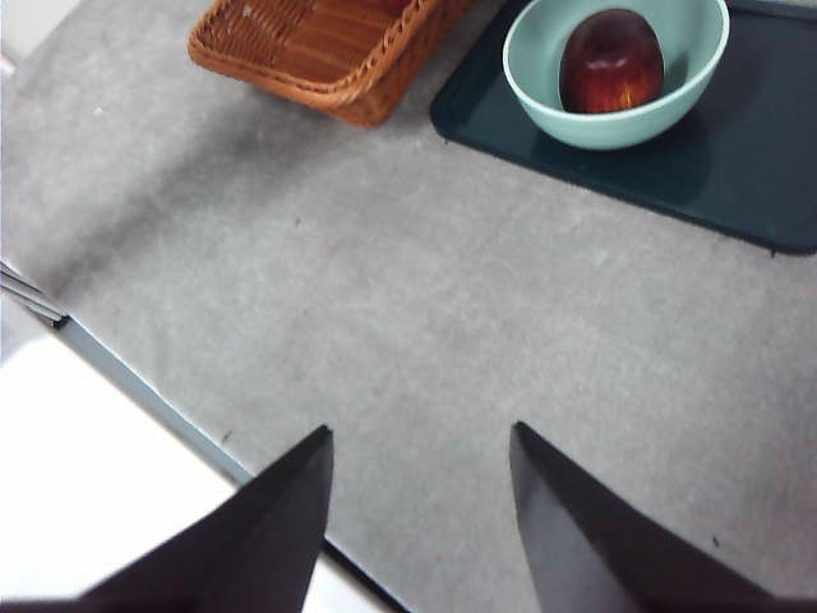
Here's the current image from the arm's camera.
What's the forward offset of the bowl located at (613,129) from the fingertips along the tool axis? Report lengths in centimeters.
21.7 centimeters
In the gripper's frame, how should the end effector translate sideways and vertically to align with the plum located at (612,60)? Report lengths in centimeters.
right by 10.5 centimeters and up by 8.2 centimeters
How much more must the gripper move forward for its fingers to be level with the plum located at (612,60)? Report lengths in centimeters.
23.7 centimeters
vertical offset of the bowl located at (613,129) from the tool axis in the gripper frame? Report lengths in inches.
up by 1.9 inches
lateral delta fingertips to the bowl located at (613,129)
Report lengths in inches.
right by 4.1 inches
